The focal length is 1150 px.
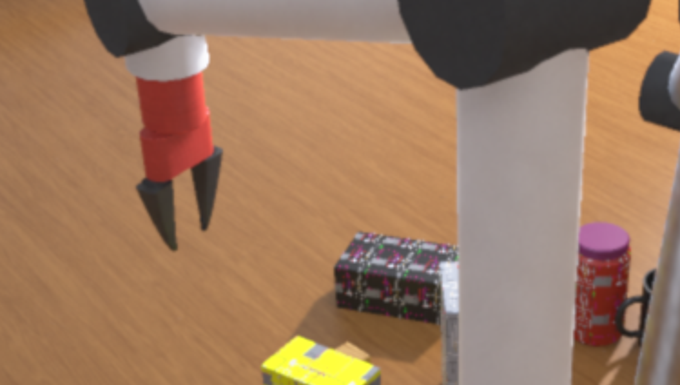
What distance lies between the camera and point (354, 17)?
71.9cm

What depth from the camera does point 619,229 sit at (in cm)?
139.6

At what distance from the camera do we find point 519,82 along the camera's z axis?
610 mm

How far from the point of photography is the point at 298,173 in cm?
188.0

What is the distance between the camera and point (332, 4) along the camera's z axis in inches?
28.84

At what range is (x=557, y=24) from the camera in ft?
1.91

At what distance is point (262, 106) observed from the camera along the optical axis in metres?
2.11

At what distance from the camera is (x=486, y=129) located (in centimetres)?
63.2

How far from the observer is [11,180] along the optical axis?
191.2cm
